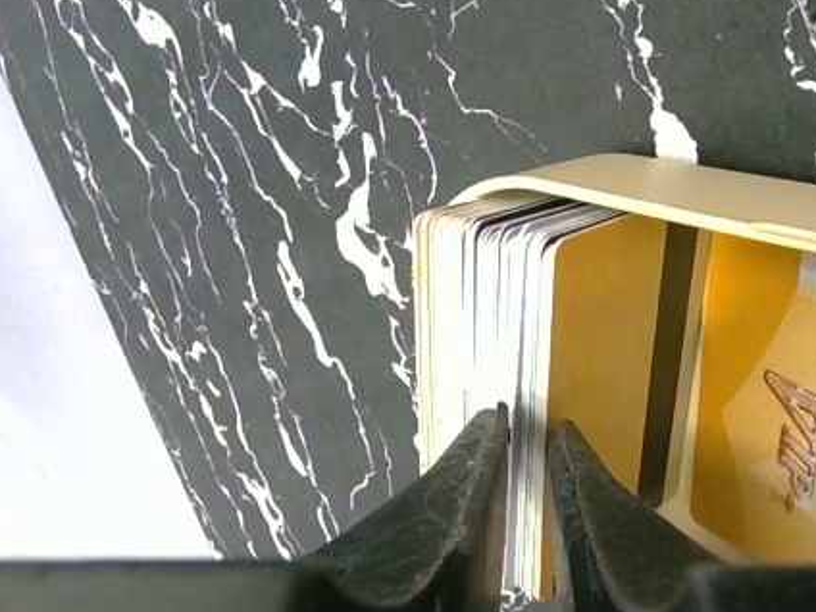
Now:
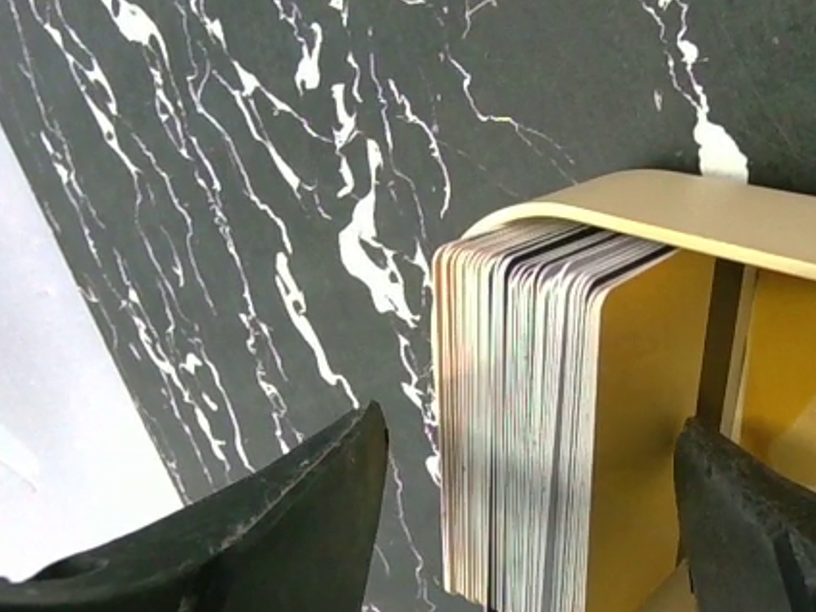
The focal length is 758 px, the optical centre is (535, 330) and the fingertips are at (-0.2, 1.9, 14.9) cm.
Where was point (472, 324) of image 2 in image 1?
[447, 281]
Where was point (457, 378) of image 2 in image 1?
[433, 333]
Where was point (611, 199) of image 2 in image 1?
[572, 174]
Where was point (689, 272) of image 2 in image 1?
[641, 235]
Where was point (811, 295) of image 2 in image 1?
[754, 263]
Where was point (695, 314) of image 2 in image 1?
[648, 272]
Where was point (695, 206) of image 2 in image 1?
[642, 180]
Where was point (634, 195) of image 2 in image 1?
[593, 171]
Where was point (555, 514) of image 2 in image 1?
[517, 453]
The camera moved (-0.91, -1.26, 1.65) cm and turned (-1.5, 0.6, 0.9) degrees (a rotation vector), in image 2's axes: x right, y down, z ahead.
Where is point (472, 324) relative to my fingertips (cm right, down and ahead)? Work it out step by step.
In image 1: (447, 281)
Lens distortion: small
Corrected for the turn = (447, 281) rotated by (1.5, -0.6, -0.9) degrees = (438, 262)
Parallax in y = 262 - 324 = -62 px
Pixels from centre = 262 - 330 = -68 px
Depth = (focal length * move down - pixels from centre * move ahead) / parallax = (758 * (-1.26) - (-68) * 1.65) / (-62) = (-955.08 - (-112.2)) / (-62) = -842.88 / (-62) = 13.6 cm
Right of the camera = (x - centre x) * depth / focal length = (472 - 535) * 13.6 / 758 = -1.1 cm
Down from the camera = (y - centre y) * depth / focal length = (324 - 330) * 13.6 / 758 = -0.1 cm
From the fingertips = (right, down, depth) - fingertips = (-1.1, -0.1, 13.6) - (-0.2, 1.9, 14.9) = (-0.9, -2.0, -1.3) cm
If I closed now, would that point be between the fingertips? no
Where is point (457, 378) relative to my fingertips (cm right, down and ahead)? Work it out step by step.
In image 1: (433, 333)
Lens distortion: small
Corrected for the turn = (433, 333) rotated by (1.5, -0.6, -0.9) degrees = (425, 315)
Parallax in y = 315 - 378 = -63 px
Pixels from centre = 315 - 330 = -15 px
Depth = (focal length * move down - pixels from centre * move ahead) / parallax = (758 * (-1.26) - (-15) * 1.65) / (-63) = (-955.08 - (-24.75)) / (-63) = -930.33 / (-63) = 14.8 cm
Right of the camera = (x - centre x) * depth / focal length = (457 - 535) * 14.8 / 758 = -1.5 cm
Down from the camera = (y - centre y) * depth / focal length = (378 - 330) * 14.8 / 758 = 0.9 cm
From the fingertips = (right, down, depth) - fingertips = (-1.5, 0.9, 14.8) - (-0.2, 1.9, 14.9) = (-1.3, -1.0, -0.1) cm
If I closed now, would that point be between the fingertips? maybe
